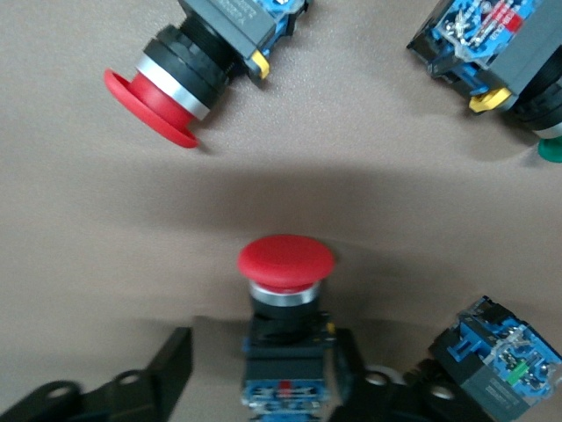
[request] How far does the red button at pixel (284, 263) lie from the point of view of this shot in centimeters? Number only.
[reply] 13.6
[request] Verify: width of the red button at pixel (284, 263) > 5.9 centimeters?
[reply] no
